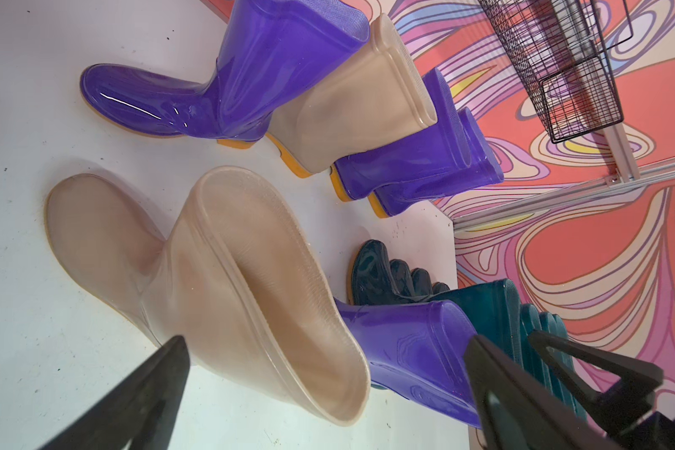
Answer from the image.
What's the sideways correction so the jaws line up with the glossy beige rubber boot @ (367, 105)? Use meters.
Around 0.064 m right.
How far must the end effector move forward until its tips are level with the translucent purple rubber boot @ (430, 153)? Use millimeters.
About 377 mm along the axis.
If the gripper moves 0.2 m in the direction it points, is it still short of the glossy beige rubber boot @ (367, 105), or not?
Yep.
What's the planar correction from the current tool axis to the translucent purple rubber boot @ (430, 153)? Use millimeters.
Move 171 mm right and 67 mm down.
